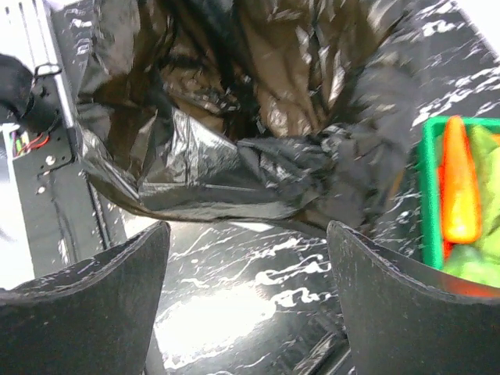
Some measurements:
[request] Relative to the camera, what is the 3D location of the orange vegetable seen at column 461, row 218? Give three values in millimeters along the axes x right, y down, z forward.
[reply] 267, 35, 389
